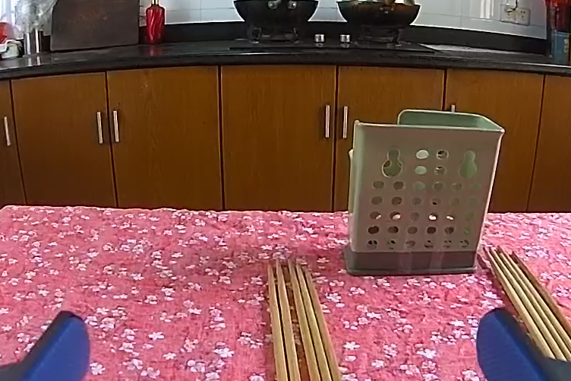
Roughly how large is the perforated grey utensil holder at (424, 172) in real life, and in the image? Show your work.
Real size ≈ 15.5 cm
Opposite edges: (419, 273), (428, 110)
Size in pixels = √((428 - 419)² + (273 - 110)²) = 163 px
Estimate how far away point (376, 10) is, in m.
1.589
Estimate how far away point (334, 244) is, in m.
0.482
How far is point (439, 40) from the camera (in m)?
1.997
